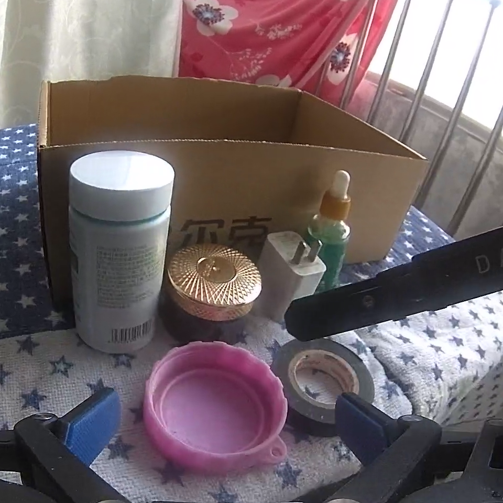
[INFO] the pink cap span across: 69 mm.
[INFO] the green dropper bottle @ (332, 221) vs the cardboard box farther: The green dropper bottle.
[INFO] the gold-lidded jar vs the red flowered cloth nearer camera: The gold-lidded jar.
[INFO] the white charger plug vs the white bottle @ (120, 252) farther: The white charger plug.
